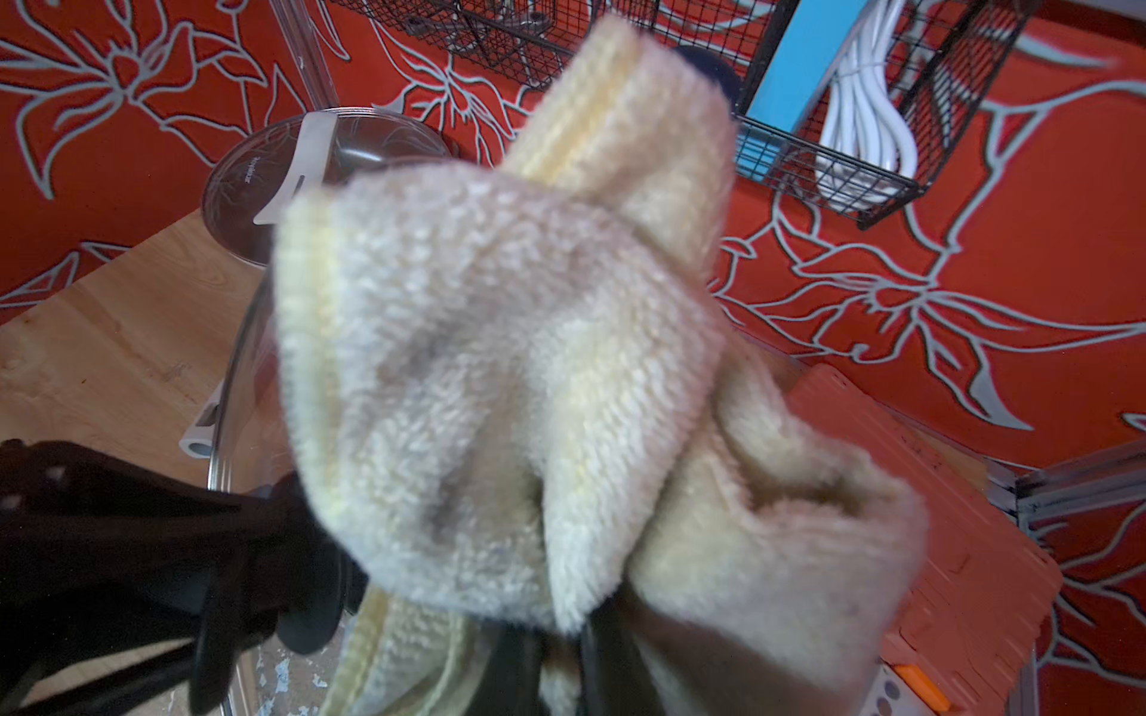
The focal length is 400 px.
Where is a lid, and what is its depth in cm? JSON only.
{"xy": [352, 138], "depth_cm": 61.5}
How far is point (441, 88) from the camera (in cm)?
60.0
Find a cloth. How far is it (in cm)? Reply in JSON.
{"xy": [547, 438], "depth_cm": 6.7}
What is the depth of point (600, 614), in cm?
6.5
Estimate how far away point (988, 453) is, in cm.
49.9
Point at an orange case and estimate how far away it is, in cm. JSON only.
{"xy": [976, 605], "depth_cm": 35.2}
